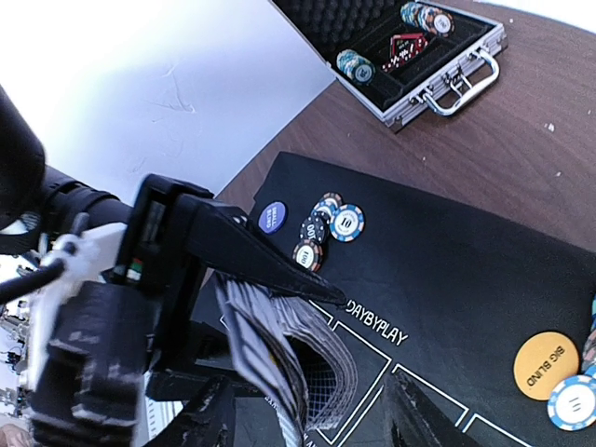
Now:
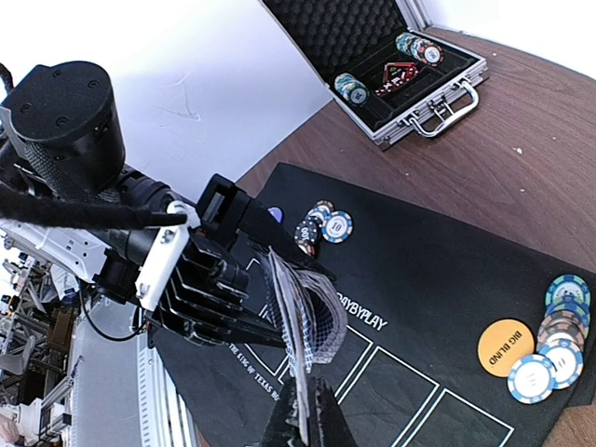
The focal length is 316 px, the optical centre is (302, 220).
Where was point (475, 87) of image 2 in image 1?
[494, 56]
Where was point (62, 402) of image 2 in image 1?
hidden
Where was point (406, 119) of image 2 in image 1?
[419, 96]
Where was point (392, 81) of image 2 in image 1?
[400, 55]
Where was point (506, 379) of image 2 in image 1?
[545, 403]
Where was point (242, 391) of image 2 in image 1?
[249, 409]
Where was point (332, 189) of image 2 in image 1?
[340, 179]
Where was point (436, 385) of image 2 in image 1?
[465, 409]
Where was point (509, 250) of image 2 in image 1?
[548, 247]
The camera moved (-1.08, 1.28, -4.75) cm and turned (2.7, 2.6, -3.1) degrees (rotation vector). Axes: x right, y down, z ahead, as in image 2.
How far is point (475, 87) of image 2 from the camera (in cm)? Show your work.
In image 1: (494, 56)
Lens distortion: too large to triangulate
Depth by eye ~ 37.7 cm
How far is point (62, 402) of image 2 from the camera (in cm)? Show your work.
In image 1: hidden, so can't triangulate
Depth by eye ~ 60.9 cm
